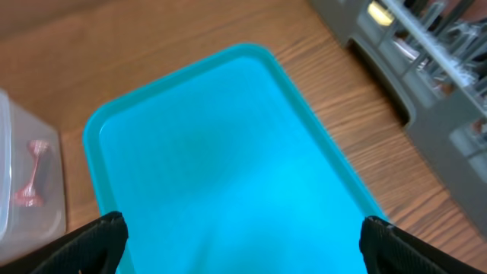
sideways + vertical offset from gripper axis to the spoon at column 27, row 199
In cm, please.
22.8 centimeters to the left, then 9.9 centimeters down

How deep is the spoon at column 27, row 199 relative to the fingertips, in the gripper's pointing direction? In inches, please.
5.2 inches

